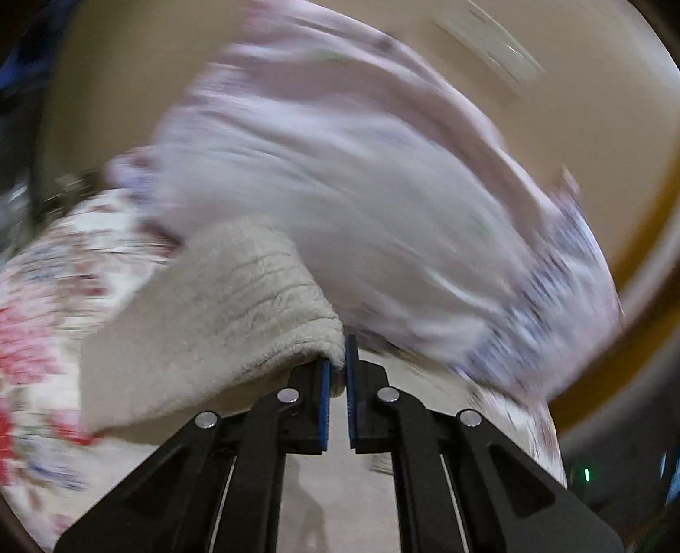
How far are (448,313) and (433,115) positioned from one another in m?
0.242

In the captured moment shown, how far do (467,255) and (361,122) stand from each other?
0.181 meters

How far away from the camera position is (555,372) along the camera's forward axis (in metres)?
0.424

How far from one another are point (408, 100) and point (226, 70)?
0.708ft

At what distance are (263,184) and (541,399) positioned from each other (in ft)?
2.423

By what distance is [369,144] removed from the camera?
0.747ft

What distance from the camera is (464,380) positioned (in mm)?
402

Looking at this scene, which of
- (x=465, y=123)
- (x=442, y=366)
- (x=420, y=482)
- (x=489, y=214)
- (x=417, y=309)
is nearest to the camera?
(x=420, y=482)

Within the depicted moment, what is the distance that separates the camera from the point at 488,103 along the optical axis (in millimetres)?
301

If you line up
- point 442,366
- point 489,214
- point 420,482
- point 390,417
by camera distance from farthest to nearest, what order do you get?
1. point 442,366
2. point 489,214
3. point 390,417
4. point 420,482

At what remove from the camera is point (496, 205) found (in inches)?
10.38

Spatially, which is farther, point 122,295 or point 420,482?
point 122,295

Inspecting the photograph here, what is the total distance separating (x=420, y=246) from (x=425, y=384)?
213 mm

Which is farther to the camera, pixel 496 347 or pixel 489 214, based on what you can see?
pixel 496 347

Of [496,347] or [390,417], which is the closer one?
[390,417]

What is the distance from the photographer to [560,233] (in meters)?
0.354

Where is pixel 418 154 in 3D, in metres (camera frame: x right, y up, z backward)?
(0.075, 0.118, -0.231)

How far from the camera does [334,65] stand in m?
0.202

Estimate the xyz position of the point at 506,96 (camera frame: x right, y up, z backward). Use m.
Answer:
(0.263, 0.285, -0.286)

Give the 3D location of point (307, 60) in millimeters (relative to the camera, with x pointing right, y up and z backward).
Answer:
(-32, 218, -203)

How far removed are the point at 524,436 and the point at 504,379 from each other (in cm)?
18.9

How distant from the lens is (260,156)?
0.229 m

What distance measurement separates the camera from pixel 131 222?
245mm
